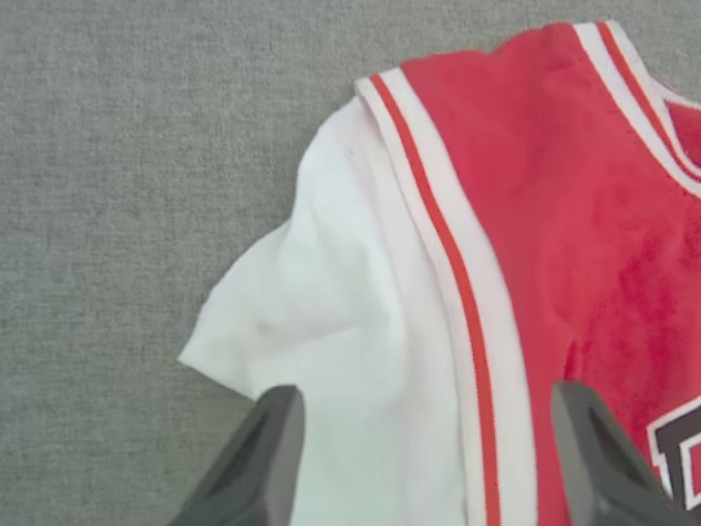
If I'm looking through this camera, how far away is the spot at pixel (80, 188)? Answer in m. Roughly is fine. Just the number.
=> 0.20
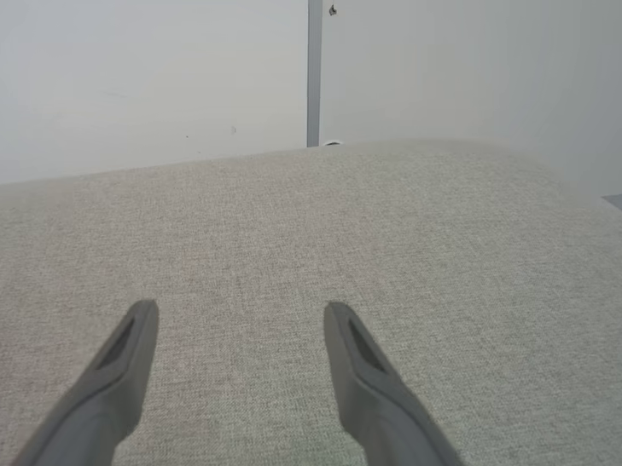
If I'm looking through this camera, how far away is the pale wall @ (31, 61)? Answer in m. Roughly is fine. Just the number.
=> 0.45
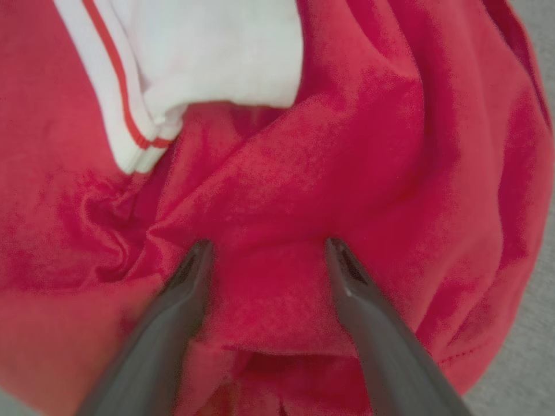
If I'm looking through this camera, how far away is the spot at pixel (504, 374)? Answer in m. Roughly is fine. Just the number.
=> 0.11
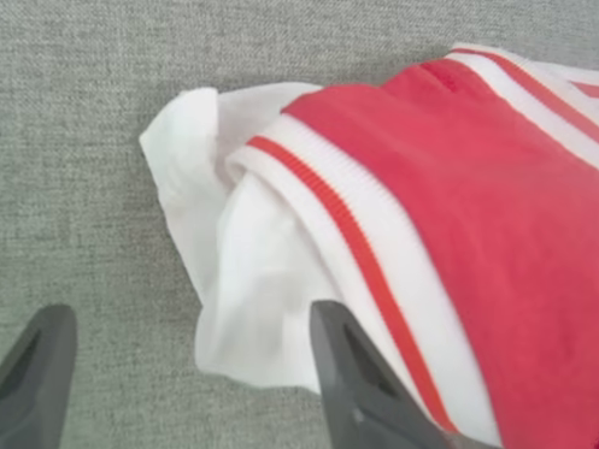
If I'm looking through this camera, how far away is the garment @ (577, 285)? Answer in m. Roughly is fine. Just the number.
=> 0.13
